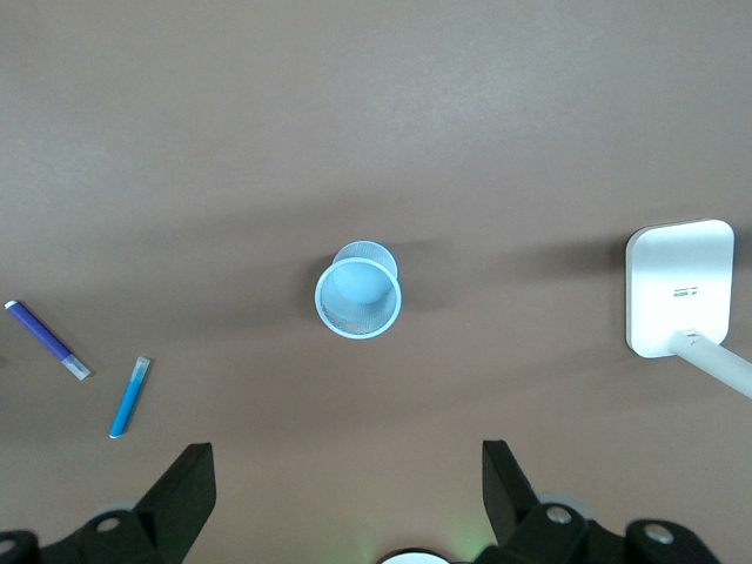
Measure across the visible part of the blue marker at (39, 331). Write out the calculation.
True size: about 13.2 cm
Endpoints: (9, 302), (86, 376)
Size in pixels = sqrt((86 - 9)^2 + (376 - 302)^2) = 107 px
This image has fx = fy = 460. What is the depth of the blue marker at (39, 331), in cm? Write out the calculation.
Depth = focal length * true size / size in pixels = 460 * 13.2 / 107 = 56.7 cm
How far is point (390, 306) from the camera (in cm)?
50.4
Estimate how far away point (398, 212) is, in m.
0.54
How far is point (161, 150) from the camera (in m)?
0.52
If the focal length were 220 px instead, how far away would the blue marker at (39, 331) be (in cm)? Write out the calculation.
Depth = focal length * true size / size in pixels = 220 * 13.2 / 107 = 27.1 cm
